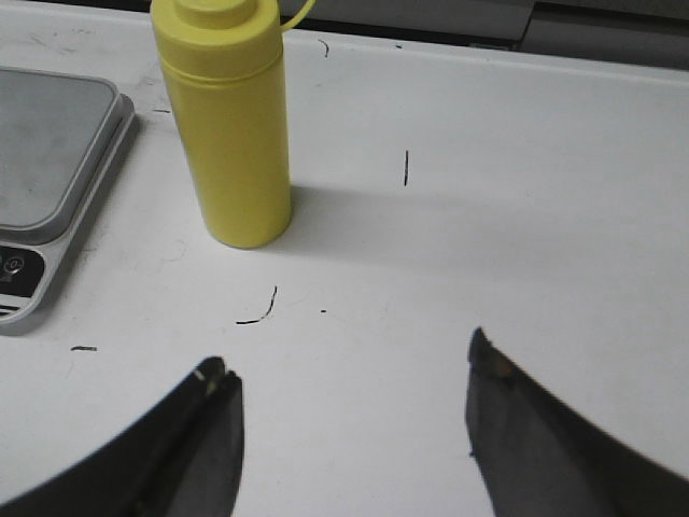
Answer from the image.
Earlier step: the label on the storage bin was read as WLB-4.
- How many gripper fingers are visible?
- Two gripper fingers are visible.
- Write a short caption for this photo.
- A yellow bottle stands beside a grey digital scale on a marked white table.
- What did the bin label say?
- WLB-4
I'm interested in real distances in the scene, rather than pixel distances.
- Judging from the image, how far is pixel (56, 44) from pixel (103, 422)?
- 36.1 centimeters.
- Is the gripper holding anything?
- No, it's empty.
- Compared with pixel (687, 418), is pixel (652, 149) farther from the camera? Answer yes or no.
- Yes.
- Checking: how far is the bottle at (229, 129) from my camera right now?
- 28.1 centimeters.
